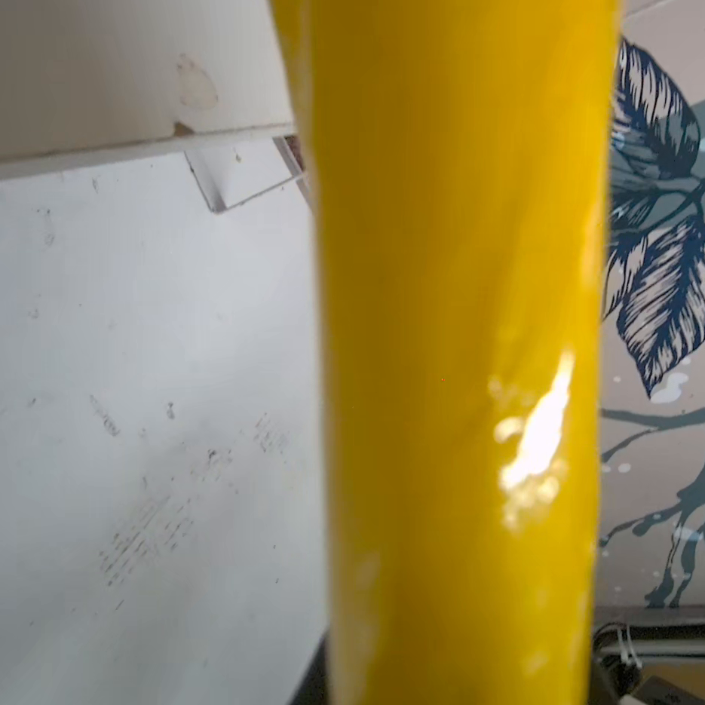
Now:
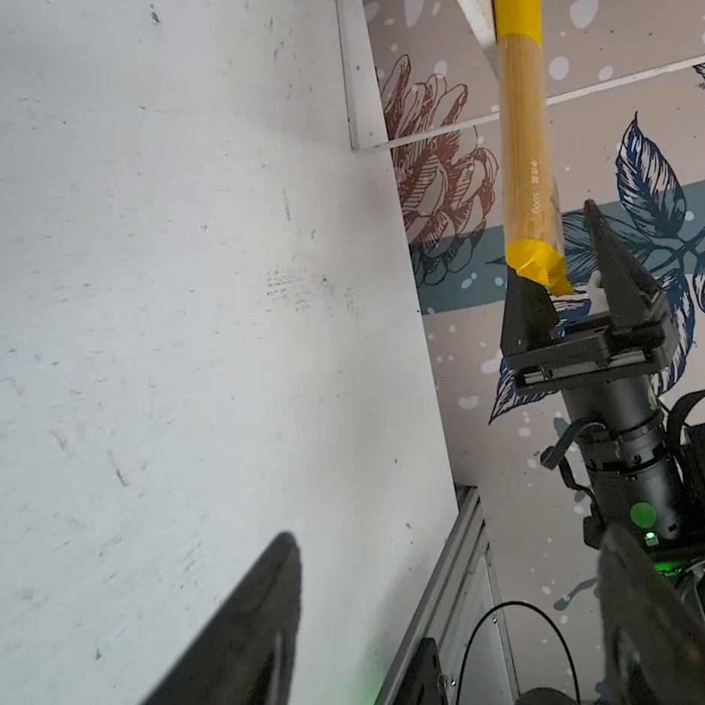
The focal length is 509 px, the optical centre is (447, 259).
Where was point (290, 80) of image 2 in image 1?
[46, 202]
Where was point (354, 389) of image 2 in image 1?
[302, 544]
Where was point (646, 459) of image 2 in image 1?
moved
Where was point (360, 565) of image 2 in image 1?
out of view
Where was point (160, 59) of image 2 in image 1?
out of view
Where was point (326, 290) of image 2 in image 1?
[220, 468]
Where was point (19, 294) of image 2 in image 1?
out of view
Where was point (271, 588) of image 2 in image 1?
on the gripper
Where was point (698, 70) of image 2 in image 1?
out of view
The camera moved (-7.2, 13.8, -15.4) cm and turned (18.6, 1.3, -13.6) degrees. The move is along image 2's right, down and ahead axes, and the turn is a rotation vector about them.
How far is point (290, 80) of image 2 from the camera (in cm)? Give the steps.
Same point in image 1: (46, 202)
Lens distortion: small, but non-square pixels can throw off triangulation
Estimated depth: about 39.4 cm
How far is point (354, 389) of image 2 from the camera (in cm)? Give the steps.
Same point in image 1: (302, 544)
Lens distortion: small, but non-square pixels can throw off triangulation
Estimated depth: about 40.7 cm
